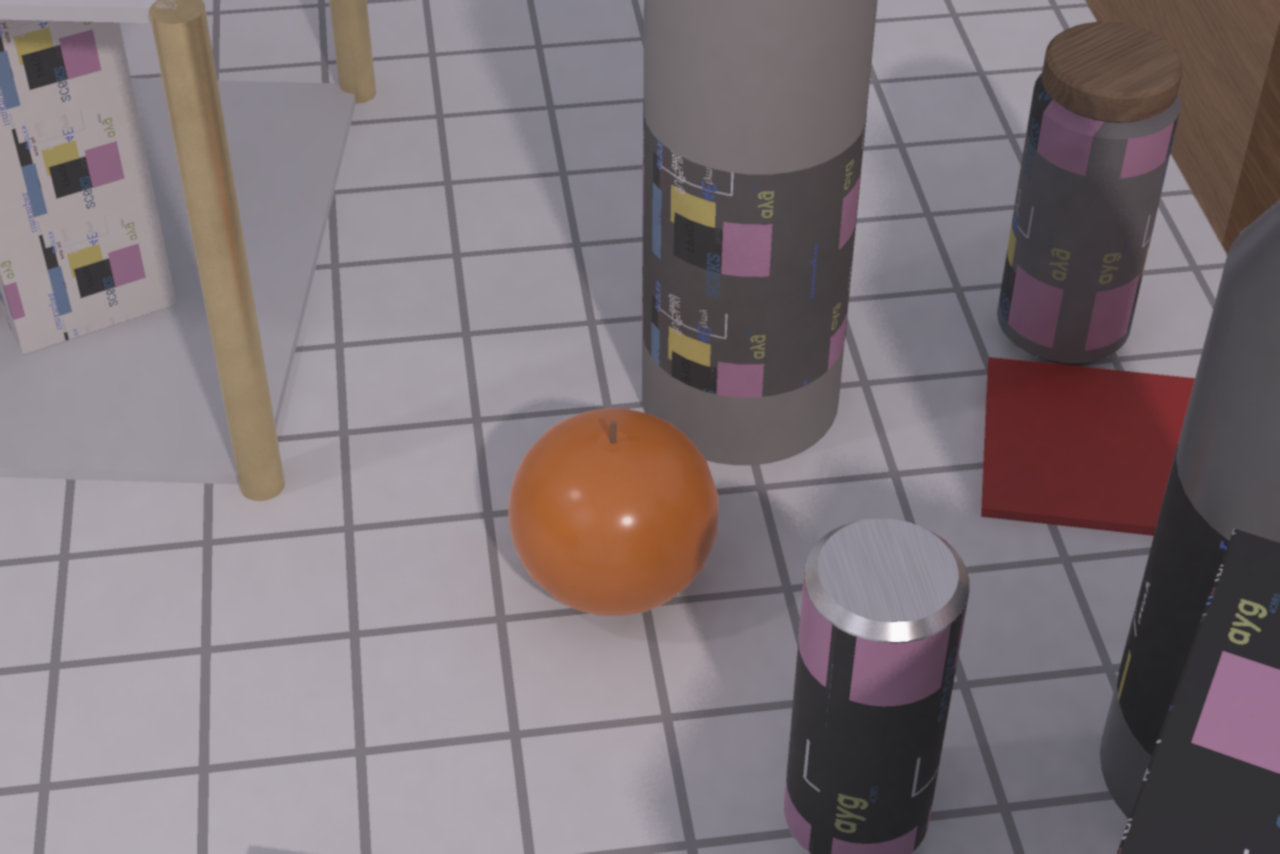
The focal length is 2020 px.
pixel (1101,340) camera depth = 90.5 cm
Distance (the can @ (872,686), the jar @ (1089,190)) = 29.2 cm
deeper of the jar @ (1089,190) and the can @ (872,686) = the jar
